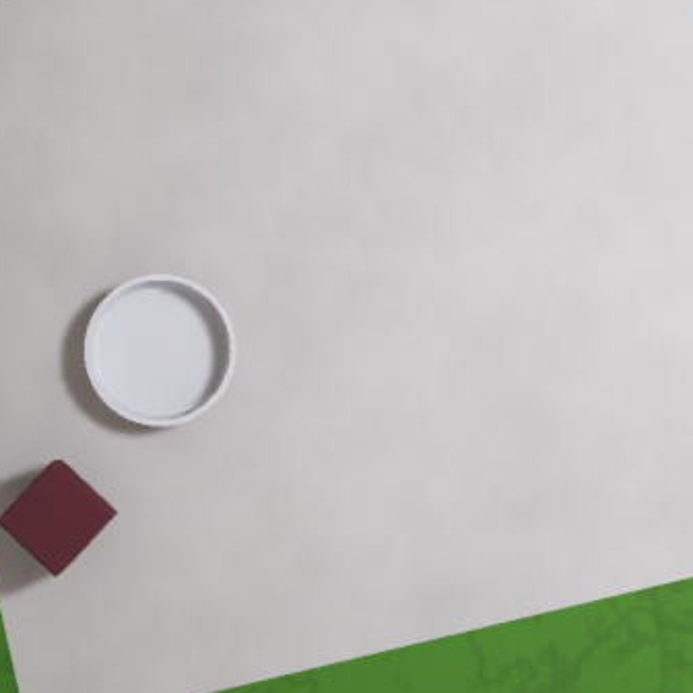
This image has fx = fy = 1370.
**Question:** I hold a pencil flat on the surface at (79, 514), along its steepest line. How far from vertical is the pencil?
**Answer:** approximately 90 deg

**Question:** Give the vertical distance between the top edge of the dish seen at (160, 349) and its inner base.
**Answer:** approximately 11 millimetres

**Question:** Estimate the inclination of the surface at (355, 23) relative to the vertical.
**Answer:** approximately 90 deg

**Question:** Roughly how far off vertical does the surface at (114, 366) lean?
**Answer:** approximately 90 deg

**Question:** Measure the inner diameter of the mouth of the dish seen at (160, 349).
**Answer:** approximately 58 millimetres

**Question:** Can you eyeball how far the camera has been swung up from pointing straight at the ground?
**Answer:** approximately 6 deg

